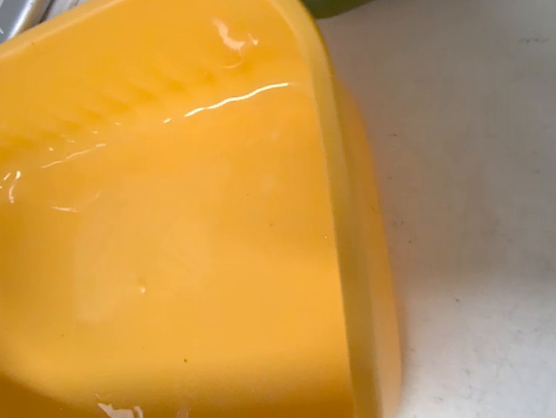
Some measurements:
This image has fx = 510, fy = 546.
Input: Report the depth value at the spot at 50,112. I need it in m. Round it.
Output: Somewhere near 0.24 m.
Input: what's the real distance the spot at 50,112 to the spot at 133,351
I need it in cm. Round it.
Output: 11 cm
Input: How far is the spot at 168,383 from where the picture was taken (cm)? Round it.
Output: The spot at 168,383 sits about 22 cm away.
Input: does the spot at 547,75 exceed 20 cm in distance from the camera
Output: No
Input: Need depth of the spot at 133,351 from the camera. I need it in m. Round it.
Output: The spot at 133,351 sits about 0.23 m away.
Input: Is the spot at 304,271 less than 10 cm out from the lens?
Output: No
